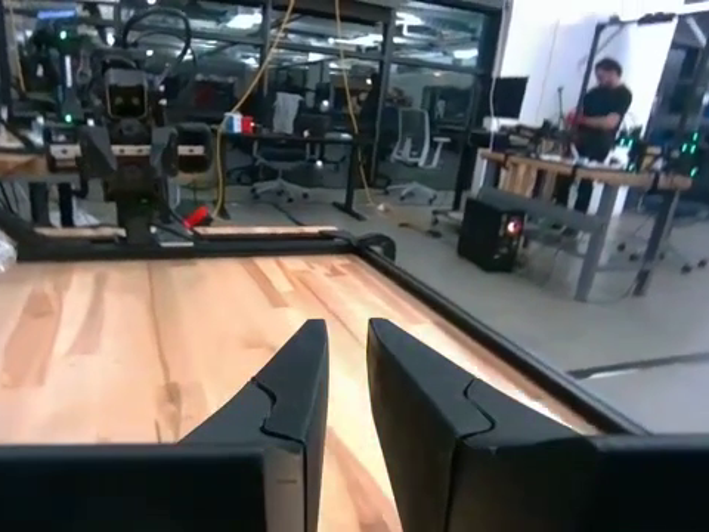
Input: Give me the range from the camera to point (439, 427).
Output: 0.072 m
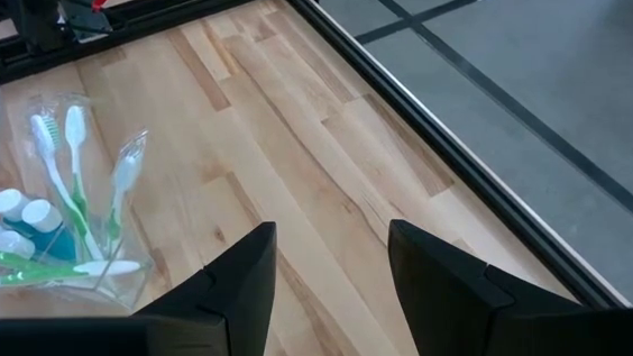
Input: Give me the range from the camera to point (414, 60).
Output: 1.812 m
